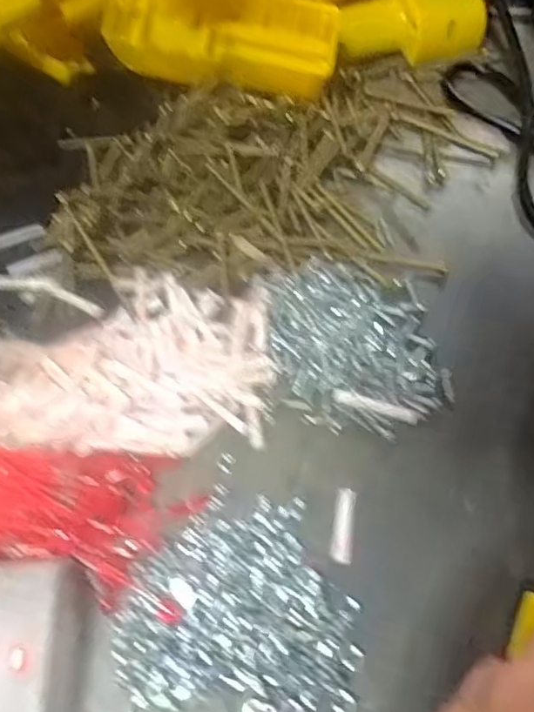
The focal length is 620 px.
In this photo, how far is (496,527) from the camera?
234 millimetres

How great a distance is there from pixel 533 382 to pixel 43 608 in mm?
212

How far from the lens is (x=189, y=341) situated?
0.280 metres

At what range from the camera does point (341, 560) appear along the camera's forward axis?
0.233m

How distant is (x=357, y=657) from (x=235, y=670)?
0.042m

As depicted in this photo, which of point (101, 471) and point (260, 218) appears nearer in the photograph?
point (101, 471)

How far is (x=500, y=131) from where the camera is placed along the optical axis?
337mm

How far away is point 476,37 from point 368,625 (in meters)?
0.327

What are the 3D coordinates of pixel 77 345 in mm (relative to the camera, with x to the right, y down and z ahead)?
(-86, -5, 281)

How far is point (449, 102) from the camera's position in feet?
1.135

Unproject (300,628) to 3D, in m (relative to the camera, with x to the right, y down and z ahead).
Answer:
(0.012, 0.096, 0.220)

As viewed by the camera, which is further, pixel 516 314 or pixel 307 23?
pixel 307 23

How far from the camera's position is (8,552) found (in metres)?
0.227

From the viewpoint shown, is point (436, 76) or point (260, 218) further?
point (436, 76)

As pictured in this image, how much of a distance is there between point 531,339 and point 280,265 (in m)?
0.120

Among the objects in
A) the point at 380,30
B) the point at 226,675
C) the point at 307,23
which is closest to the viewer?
the point at 226,675

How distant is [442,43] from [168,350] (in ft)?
0.823

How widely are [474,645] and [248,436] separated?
11.3 cm

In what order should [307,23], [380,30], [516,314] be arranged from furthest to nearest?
[380,30]
[307,23]
[516,314]

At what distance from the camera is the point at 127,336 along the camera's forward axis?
283 mm

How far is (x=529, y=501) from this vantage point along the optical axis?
0.779 feet

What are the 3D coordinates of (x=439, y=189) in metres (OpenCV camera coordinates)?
(0.092, -0.089, 0.327)

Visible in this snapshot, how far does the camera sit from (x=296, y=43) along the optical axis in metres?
0.332
